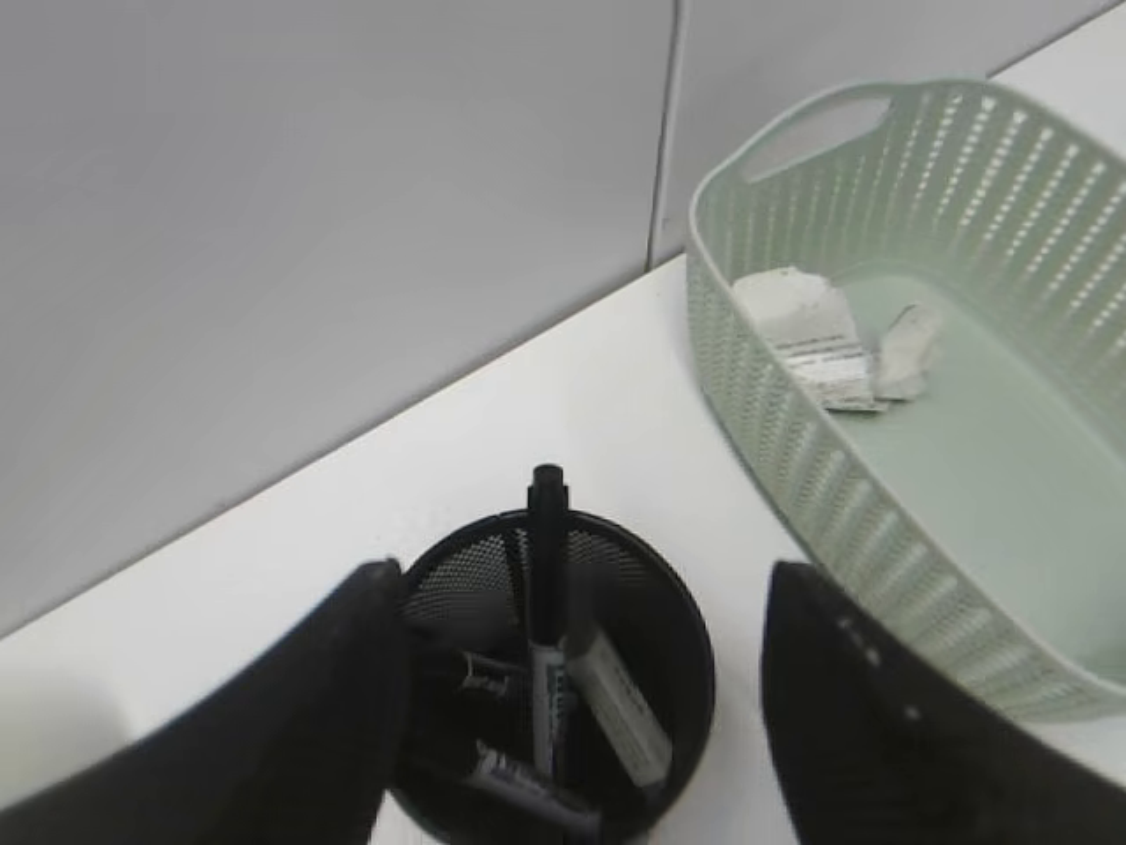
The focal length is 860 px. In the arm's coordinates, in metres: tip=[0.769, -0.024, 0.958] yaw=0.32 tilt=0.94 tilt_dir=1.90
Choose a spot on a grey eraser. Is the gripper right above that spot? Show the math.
Grey eraser: at (620, 706)
Where the gripper would land: (581, 770)
Offset right in the image ≈ 0.009 m
Offset up in the image ≈ 0.013 m
Image right, in the arm's axes = (cos(yaw), sin(yaw)) = (cos(0.32), sin(0.32)) = (0.949, 0.315)
Image up, in the arm's axes = (-sin(yaw), cos(yaw)) = (-0.315, 0.949)
Move = offset right × image right + offset up × image up = 0.009 × (0.949, 0.315) + 0.013 × (-0.315, 0.949) = (0.004, 0.015) m
Target = tip + move = (0.769, -0.024) + (0.004, 0.015) = (0.773, -0.009) m
Length of the move = √(0.004² + 0.015²) = 0.016 m
Lined up (within 0.02 m)? 0.016 < 0.02, so yes
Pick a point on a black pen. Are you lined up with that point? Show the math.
Black pen: at (544, 599)
Where the gripper would land: (581, 770)
Offset right in the image ≈ -0.009 m
Offset up in the image ≈ 0.038 m
Image right, in the arm's axes = (cos(yaw), sin(yaw)) = (cos(0.32), sin(0.32)) = (0.949, 0.315)
Image up, in the arm's axes = (-sin(yaw), cos(yaw)) = (-0.315, 0.949)
Move = offset right × image right + offset up × image up = -0.009 × (0.949, 0.315) + 0.038 × (-0.315, 0.949) = (-0.021, 0.033) m
Target = tip + move = (0.769, -0.024) + (-0.021, 0.033) = (0.748, 0.009) m
Length of the move = √((-0.021)² + 0.033²) = 0.039 m
Lined up (within 0.02 m)? 0.039 ≥ 0.02, so no
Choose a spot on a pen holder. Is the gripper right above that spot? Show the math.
Pen holder: at (678, 606)
Where the gripper would land: (581, 770)
Offset right in the image ≈ 0.023 m
Offset up in the image ≈ 0.035 m
Image right, in the arm's axes = (cos(yaw), sin(yaw)) = (cos(0.32), sin(0.32)) = (0.949, 0.315)
Image up, in the arm's axes = (-sin(yaw), cos(yaw)) = (-0.315, 0.949)
Move = offset right × image right + offset up × image up = 0.023 × (0.949, 0.315) + 0.035 × (-0.315, 0.949) = (0.011, 0.040) m
Target = tip + move = (0.769, -0.024) + (0.011, 0.040) = (0.780, 0.016) m
Length of the move = √(0.011² + 0.040²) = 0.041 m
Lined up (within 0.02 m)? 0.041 ≥ 0.02, so no
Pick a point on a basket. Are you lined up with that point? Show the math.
Basket: at (984, 546)
Where the gripper would land: (581, 770)
Offset right in the image ≈ 0.148 m
Offset up in the image ≈ 0.091 m
Image right, in the arm's axes = (cos(yaw), sin(yaw)) = (cos(0.32), sin(0.32)) = (0.949, 0.315)
Image up, in the arm's axes = (-sin(yaw), cos(yaw)) = (-0.315, 0.949)
Move = offset right × image right + offset up × image up = 0.148 × (0.949, 0.315) + 0.091 × (-0.315, 0.949) = (0.112, 0.133) m
Target = tip + move = (0.769, -0.024) + (0.112, 0.133) = (0.881, 0.109) m
Length of the move = √(0.112² + 0.133²) = 0.174 m
Lined up (within 0.02 m)? 0.174 ≥ 0.02, so no
